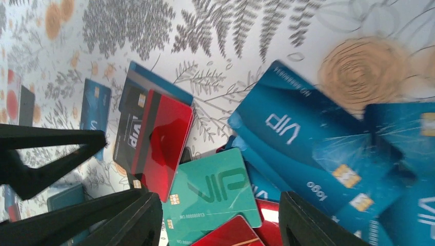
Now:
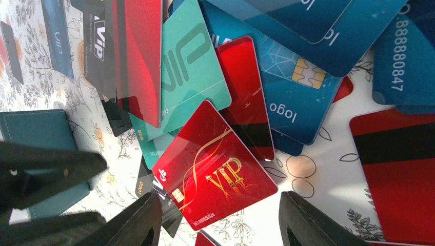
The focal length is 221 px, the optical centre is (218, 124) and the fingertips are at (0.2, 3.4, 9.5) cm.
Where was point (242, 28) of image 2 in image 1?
[276, 192]
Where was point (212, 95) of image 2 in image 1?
[245, 214]
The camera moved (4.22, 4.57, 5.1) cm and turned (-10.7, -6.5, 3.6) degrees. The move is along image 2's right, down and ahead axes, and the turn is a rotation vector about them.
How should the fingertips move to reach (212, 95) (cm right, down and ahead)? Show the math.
Same point in image 1: (245, 214)
Lens distortion: small
Without the rotation = (245, 214) rotated by (10.7, 6.5, -3.6) degrees = (273, 168)
Shift in y = 168 - 95 = 73 px
Pixels from centre = 168 - 124 = 44 px
Depth = (focal length * move down - pixels from centre * move ahead) / shift = (221 * 4.57 - 44 * 5.1) / 73 = (1009.97 - 224.4) / 73 = 785.57 / 73 = 10.8 cm
Right of the camera = (x - centre x) * depth / focal length = (212 - 218) * 10.8 / 221 = -0.3 cm
Down from the camera = (y - centre y) * depth / focal length = (95 - 124) * 10.8 / 221 = -1.4 cm
Offset = (right, down, depth) - fingertips = (-0.3, -1.4, 10.8) - (0.2, 3.4, 9.5) = (-0.5, -4.8, 1.3) cm
Between the fingers? no
